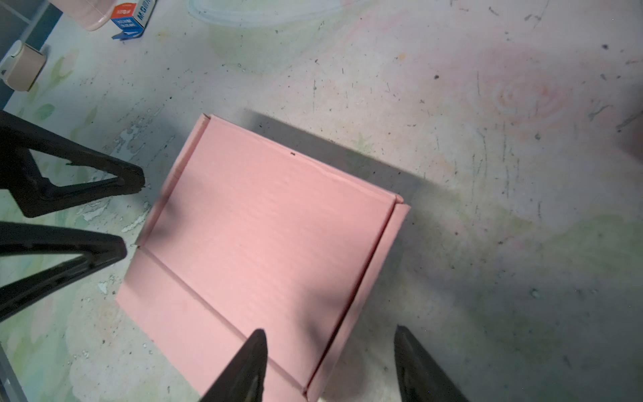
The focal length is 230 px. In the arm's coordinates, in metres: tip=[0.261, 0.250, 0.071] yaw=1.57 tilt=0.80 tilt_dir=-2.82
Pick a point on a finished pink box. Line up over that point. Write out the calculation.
Finished pink box: pixel (266, 238)
Going straight down, the gripper lands at: (335, 331)
Gap right in the image: about -0.039 m
Gap up in the image: about 0.045 m
Image right, in the arm's axes = (cos(yaw), sin(yaw)) = (cos(1.57), sin(1.57)) = (0.001, 1.000)
Image up, in the arm's axes = (-sin(yaw), cos(yaw)) = (-1.000, 0.001)
Move = gap right * image right + gap up * image up = -0.039 * (0.001, 1.000) + 0.045 * (-1.000, 0.001) = (-0.045, -0.039) m
Goal = tip + move = (0.261, 0.250) + (-0.045, -0.039) = (0.216, 0.211) m
Distance to move = sqrt((-0.045)^2 + (-0.039)^2) = 0.060 m
Already lined up (within 0.02 m)? 0.060 >= 0.02, so no
